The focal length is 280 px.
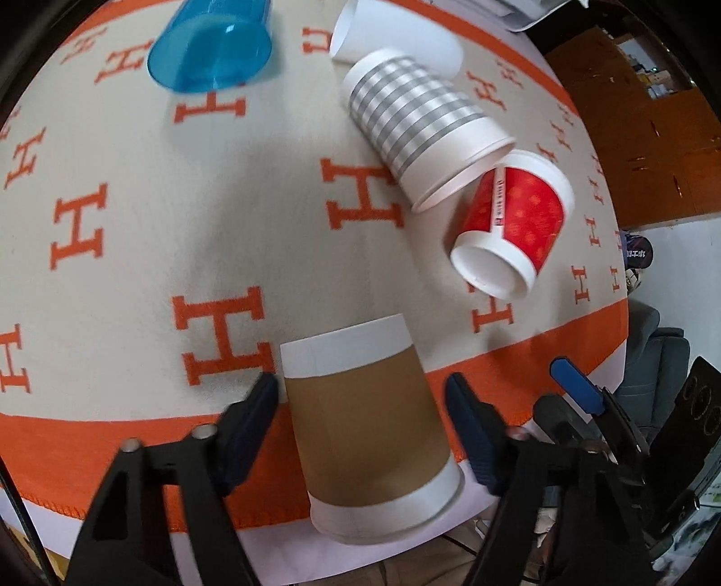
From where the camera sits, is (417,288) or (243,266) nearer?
(243,266)

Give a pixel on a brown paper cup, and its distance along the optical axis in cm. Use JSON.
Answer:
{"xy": [370, 424], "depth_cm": 8.6}

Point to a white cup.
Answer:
(397, 35)

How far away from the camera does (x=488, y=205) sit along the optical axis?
135mm

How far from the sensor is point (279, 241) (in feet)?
0.430

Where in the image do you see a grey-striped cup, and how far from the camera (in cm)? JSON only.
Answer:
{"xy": [423, 121], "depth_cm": 10.3}

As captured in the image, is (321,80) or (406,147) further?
(321,80)

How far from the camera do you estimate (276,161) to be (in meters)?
0.131

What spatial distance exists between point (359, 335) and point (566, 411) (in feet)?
0.358

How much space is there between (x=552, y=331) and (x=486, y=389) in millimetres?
102

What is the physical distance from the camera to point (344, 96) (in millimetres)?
127

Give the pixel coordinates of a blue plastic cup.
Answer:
(211, 49)

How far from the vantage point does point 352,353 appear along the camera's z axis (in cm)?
9.0

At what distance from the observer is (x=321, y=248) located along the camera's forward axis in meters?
0.139

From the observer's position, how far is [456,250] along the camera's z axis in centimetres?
15.0

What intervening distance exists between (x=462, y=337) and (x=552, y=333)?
0.121 m

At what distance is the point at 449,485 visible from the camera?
0.295 feet

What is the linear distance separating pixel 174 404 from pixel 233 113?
16.3 cm

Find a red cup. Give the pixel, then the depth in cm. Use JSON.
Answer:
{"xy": [514, 225], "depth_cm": 12.3}

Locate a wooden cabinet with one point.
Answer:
(653, 135)

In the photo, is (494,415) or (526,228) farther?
(526,228)

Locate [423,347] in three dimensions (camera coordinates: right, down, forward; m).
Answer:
(0.038, 0.024, 0.158)

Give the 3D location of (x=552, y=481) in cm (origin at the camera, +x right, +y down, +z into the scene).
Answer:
(5.9, 5.4, 5.6)
